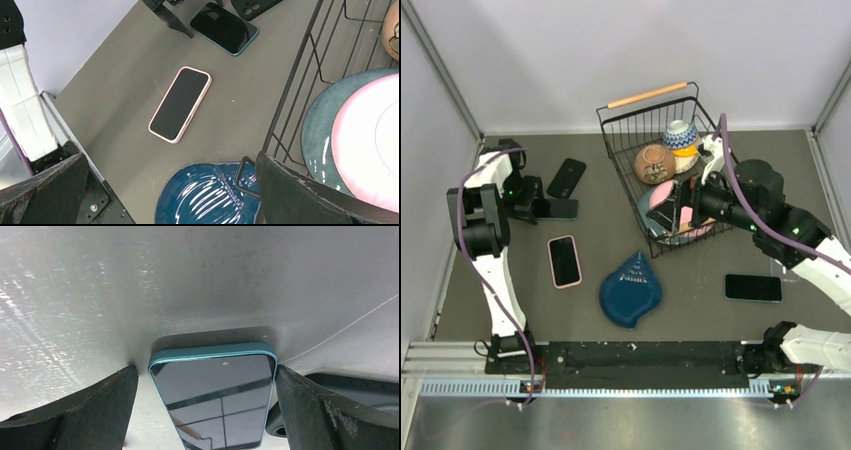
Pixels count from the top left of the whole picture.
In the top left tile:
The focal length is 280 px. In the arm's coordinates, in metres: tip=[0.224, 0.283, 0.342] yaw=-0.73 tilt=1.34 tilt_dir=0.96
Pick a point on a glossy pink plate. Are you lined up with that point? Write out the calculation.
Glossy pink plate: at (380, 142)
Spot straight below the gripper: (268, 220)
Error right in the image ≈ 0.151 m
Error up in the image ≈ 0.075 m
Image right, in the arm's axes = (cos(yaw), sin(yaw)) = (cos(-0.73), sin(-0.73)) = (0.745, -0.667)
Image up, in the arm's axes = (-sin(yaw), cos(yaw)) = (0.667, 0.745)
Move = error right * image right + error up * image up = 0.151 * (0.745, -0.667) + 0.075 * (0.667, 0.745) = (0.163, -0.045) m
Goal = tip + move = (0.224, 0.283) + (0.163, -0.045) = (0.387, 0.238) m
Length of the move = sqrt(0.163^2 + (-0.045)^2) = 0.169 m
Lined up (within 0.02 m)? 0.169 >= 0.02, so no
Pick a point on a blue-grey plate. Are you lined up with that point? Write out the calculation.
Blue-grey plate: at (317, 135)
Spot straight below the gripper: (268, 220)
Error right in the image ≈ 0.087 m
Error up in the image ≈ 0.104 m
Image right, in the arm's axes = (cos(yaw), sin(yaw)) = (cos(-0.73), sin(-0.73)) = (0.745, -0.667)
Image up, in the arm's axes = (-sin(yaw), cos(yaw)) = (0.667, 0.745)
Move = error right * image right + error up * image up = 0.087 * (0.745, -0.667) + 0.104 * (0.667, 0.745) = (0.134, 0.019) m
Goal = tip + move = (0.224, 0.283) + (0.134, 0.019) = (0.358, 0.302) m
Length of the move = sqrt(0.134^2 + 0.019^2) = 0.135 m
Lined up (within 0.02 m)? 0.135 >= 0.02, so no
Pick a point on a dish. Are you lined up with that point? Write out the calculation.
Dish: at (211, 210)
Spot straight below the gripper: (268, 220)
Error right in the image ≈ -0.080 m
Error up in the image ≈ 0.017 m
Image right, in the arm's axes = (cos(yaw), sin(yaw)) = (cos(-0.73), sin(-0.73)) = (0.745, -0.667)
Image up, in the arm's axes = (-sin(yaw), cos(yaw)) = (0.667, 0.745)
Move = error right * image right + error up * image up = -0.080 * (0.745, -0.667) + 0.017 * (0.667, 0.745) = (-0.048, 0.066) m
Goal = tip + move = (0.224, 0.283) + (-0.048, 0.066) = (0.176, 0.349) m
Length of the move = sqrt((-0.048)^2 + 0.066^2) = 0.082 m
Lined up (within 0.02 m)? 0.082 >= 0.02, so no
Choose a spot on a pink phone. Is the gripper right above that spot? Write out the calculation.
Pink phone: at (180, 104)
Spot straight below the gripper: (268, 220)
Error right in the image ≈ -0.136 m
Error up in the image ≈ 0.218 m
Image right, in the arm's axes = (cos(yaw), sin(yaw)) = (cos(-0.73), sin(-0.73)) = (0.745, -0.667)
Image up, in the arm's axes = (-sin(yaw), cos(yaw)) = (0.667, 0.745)
Move = error right * image right + error up * image up = -0.136 * (0.745, -0.667) + 0.218 * (0.667, 0.745) = (0.044, 0.253) m
Goal = tip + move = (0.224, 0.283) + (0.044, 0.253) = (0.268, 0.536) m
Length of the move = sqrt(0.044^2 + 0.253^2) = 0.257 m
Lined up (within 0.02 m)? 0.257 >= 0.02, so no
